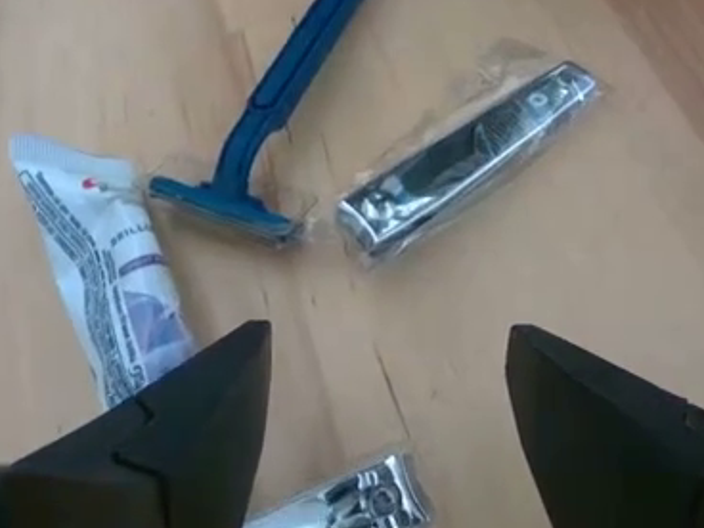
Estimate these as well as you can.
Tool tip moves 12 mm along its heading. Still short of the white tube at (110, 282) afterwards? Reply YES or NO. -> YES
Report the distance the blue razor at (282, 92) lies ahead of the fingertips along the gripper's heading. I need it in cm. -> Close to 6.7 cm.
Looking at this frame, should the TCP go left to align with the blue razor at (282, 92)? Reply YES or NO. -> YES
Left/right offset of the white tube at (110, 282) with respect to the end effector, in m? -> Approximately 0.061 m to the left.
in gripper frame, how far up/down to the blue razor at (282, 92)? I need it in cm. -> It's 3.5 cm up.
